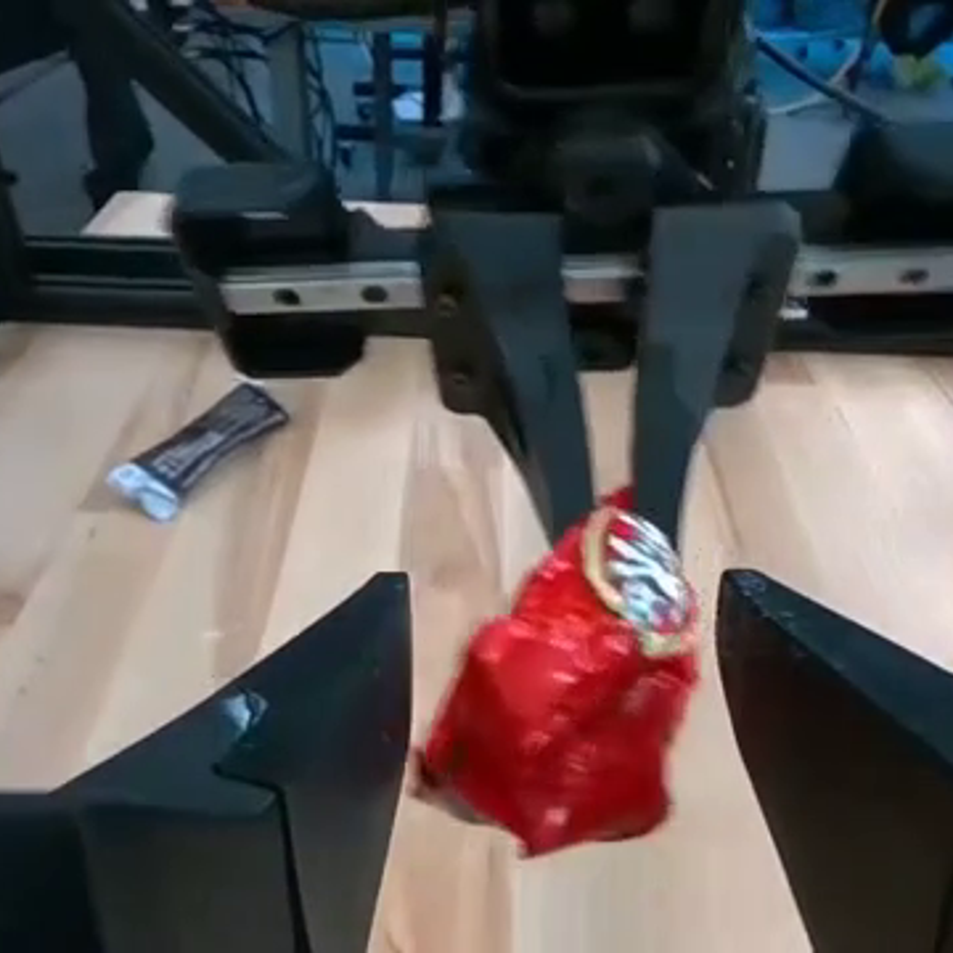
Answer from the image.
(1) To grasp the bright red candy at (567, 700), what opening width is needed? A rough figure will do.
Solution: 3 centimeters.
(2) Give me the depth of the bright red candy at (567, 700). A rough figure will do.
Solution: 9 centimeters.
